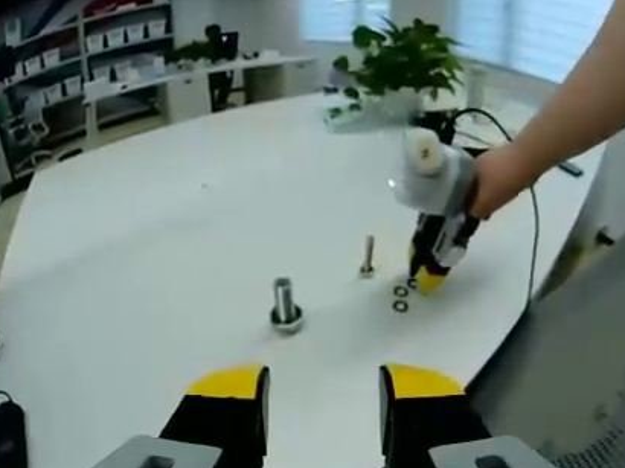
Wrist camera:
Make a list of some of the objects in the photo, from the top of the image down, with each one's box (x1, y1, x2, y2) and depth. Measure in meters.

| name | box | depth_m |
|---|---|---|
| green potted plant | [332, 18, 463, 116] | 0.869 |
| computer monitor | [220, 32, 239, 59] | 3.259 |
| green potted plant | [165, 40, 213, 67] | 2.820 |
| white desk | [84, 55, 316, 149] | 2.666 |
| white cabinet | [282, 61, 317, 98] | 3.348 |
| white cabinet | [162, 73, 212, 123] | 2.670 |
| small metal screw | [360, 235, 375, 277] | 0.418 |
| small metal screw | [273, 277, 296, 323] | 0.332 |

